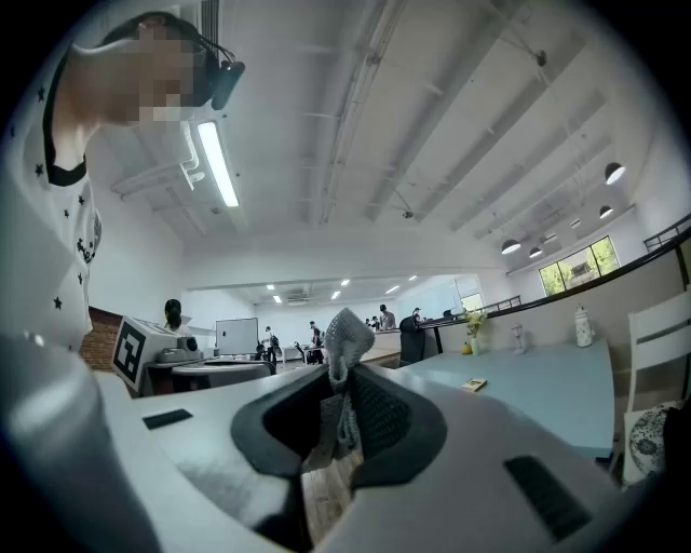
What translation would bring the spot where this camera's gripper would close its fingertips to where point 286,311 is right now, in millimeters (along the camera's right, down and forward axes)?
(-1957, 919, 4996)

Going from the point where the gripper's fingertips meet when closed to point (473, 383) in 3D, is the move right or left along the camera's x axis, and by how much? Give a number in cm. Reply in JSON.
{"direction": "right", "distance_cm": 54.7}

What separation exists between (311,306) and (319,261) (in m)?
2.60

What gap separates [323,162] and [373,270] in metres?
2.19

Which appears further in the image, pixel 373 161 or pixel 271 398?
pixel 373 161

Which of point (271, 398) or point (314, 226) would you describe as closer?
point (271, 398)

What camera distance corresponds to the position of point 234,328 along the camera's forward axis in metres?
3.29

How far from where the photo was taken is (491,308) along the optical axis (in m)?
4.20

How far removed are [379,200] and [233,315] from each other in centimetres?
516.8

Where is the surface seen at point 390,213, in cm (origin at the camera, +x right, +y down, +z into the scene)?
(101.1, -159.6, 356.1)

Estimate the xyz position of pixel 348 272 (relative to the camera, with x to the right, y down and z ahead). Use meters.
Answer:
(0.027, -0.181, 3.228)

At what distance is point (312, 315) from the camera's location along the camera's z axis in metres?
5.28

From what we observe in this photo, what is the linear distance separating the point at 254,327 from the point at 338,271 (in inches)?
93.64

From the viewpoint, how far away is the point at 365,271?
332.7 cm

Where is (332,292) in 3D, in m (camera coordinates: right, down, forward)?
(-0.469, 0.328, 5.127)

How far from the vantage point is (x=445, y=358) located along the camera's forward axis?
1093 mm

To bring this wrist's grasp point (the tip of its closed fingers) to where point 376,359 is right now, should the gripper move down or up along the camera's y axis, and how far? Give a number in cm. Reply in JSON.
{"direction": "down", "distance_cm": 83.9}

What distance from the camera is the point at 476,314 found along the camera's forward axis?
36.95 inches

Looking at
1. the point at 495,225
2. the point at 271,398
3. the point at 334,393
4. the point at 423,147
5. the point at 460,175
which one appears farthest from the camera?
the point at 495,225

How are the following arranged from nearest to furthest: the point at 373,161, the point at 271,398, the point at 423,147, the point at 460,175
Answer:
1. the point at 271,398
2. the point at 423,147
3. the point at 373,161
4. the point at 460,175

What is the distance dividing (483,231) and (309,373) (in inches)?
256.21

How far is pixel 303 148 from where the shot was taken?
188.5cm

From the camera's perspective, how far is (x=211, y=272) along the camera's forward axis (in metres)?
2.62

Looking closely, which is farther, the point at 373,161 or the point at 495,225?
the point at 495,225

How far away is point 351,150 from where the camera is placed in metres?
1.90

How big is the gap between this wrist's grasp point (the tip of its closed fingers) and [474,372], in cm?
97.5

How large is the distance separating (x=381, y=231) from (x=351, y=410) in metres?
3.96
